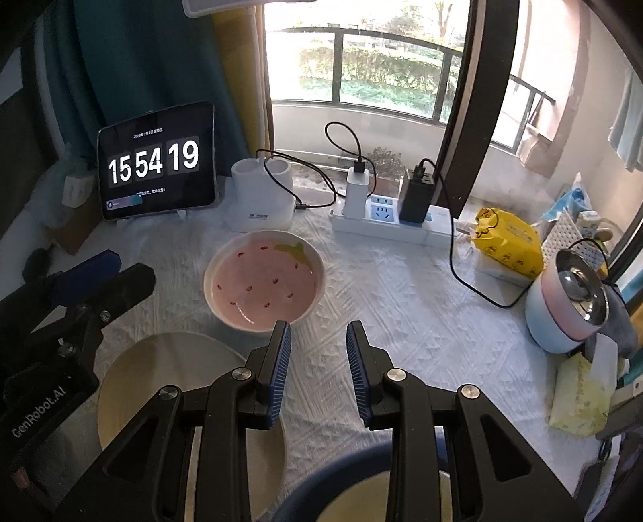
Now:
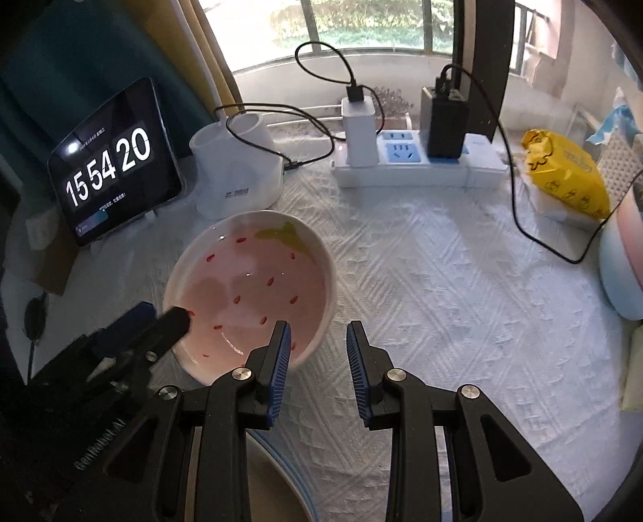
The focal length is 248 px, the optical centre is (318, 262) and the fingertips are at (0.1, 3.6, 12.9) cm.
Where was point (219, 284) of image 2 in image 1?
[241, 274]
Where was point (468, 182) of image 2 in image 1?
[425, 241]
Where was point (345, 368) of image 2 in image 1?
[318, 345]
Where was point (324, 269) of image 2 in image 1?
[318, 278]
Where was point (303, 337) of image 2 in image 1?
[291, 320]
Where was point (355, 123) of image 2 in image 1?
[354, 188]
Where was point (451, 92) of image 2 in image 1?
[425, 176]
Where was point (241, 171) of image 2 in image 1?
[266, 201]
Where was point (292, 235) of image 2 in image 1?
[300, 252]
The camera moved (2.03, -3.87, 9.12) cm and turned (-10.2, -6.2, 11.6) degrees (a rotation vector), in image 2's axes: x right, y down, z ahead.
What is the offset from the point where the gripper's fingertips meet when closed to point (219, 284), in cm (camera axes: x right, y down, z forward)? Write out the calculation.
Match in image 1: (241, 274)
Lens distortion: small
With the camera's turn undone = (241, 274) rotated by (10.2, 6.2, -11.6) degrees = (269, 242)
Disparity in x = 269 - 219 = 50 px
Pixels from centre = 269 - 318 = -49 px
Depth = (focal length * move right - pixels from centre * move ahead) / disparity = (248 * 2.03 - (-49) * 9.12) / 50 = (503.44 - (-446.88)) / 50 = 950.32 / 50 = 19.0 cm
Right of the camera ~ -8.1 cm
Down from the camera ~ 1.8 cm
Offset = (right, down, depth) - fingertips = (-8.1, 1.8, 19.0) - (0.1, 3.6, 12.9) = (-8.2, -1.8, 6.1) cm
If I closed now, would that point be between the fingertips? no
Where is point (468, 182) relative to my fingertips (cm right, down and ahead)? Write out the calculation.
Match in image 1: (425, 241)
Lens distortion: too large to triangulate
Estimated depth ~ 21.4 cm
Right of the camera ~ 15.6 cm
Down from the camera ~ -8.3 cm
Offset = (right, down, depth) - fingertips = (15.6, -8.3, 21.4) - (0.1, 3.6, 12.9) = (15.5, -11.9, 8.5) cm
If I closed now, would that point be between the fingertips? no
